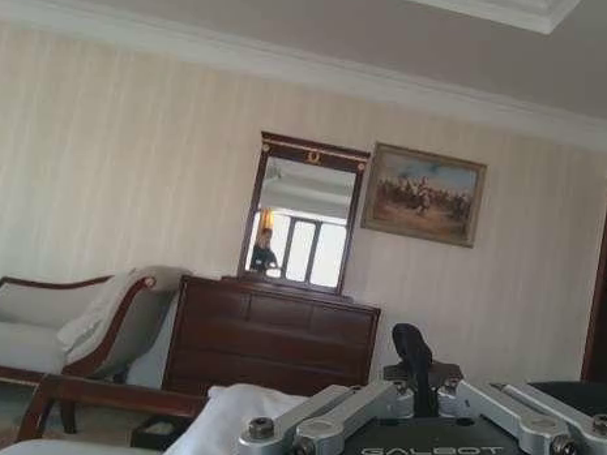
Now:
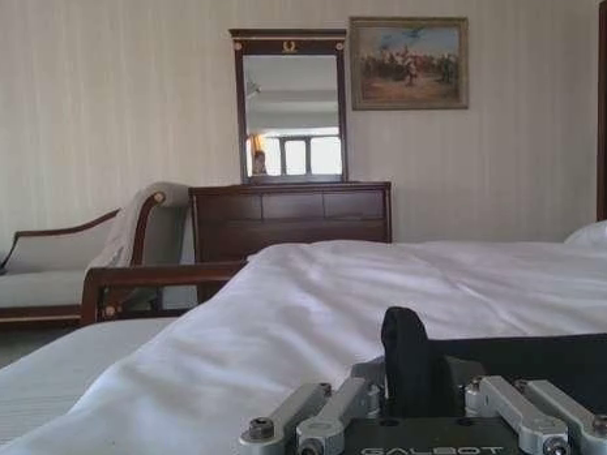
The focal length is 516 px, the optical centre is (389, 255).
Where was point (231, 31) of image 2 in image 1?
[263, 133]
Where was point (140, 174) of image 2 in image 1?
[141, 245]
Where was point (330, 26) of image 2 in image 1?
[356, 147]
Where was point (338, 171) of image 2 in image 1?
[335, 280]
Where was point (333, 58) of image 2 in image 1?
[353, 175]
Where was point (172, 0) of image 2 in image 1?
[216, 94]
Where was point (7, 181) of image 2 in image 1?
[10, 226]
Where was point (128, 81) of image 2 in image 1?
[154, 157]
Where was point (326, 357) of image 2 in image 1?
out of view
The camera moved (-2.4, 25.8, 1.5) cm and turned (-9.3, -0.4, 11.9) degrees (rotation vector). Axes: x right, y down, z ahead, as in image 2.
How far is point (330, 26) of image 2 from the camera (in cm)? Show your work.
In image 1: (356, 147)
Lens distortion: small
Corrected for the turn = (356, 147) rotated by (9.3, 0.4, -11.9) degrees = (327, 66)
Disparity in y = 66 - 26 = 40 px
Pixels from centre = 66 - 255 = -189 px
Depth = (focal length × move down - pixels from centre × move ahead) / disparity = (516 × 25.8 - (-189) × 1.5) / 40 = (13312.8 - (-283.5)) / 40 = 13596.3 / 40 = 339.9 cm
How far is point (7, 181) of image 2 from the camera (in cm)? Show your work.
In image 1: (10, 226)
Lens distortion: too large to triangulate
Depth by eye ≈ 324.5 cm
